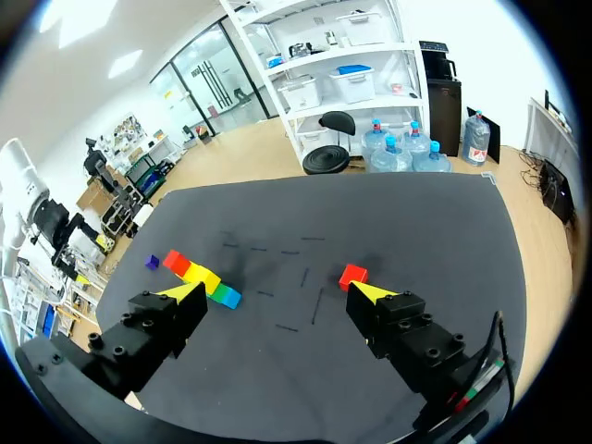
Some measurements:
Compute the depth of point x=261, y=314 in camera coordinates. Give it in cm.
28.1
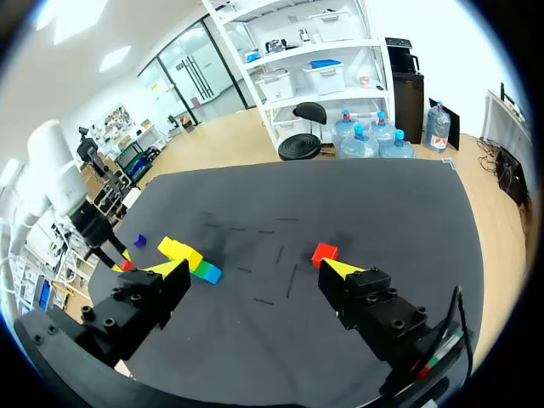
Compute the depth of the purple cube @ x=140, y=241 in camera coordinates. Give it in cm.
45.5
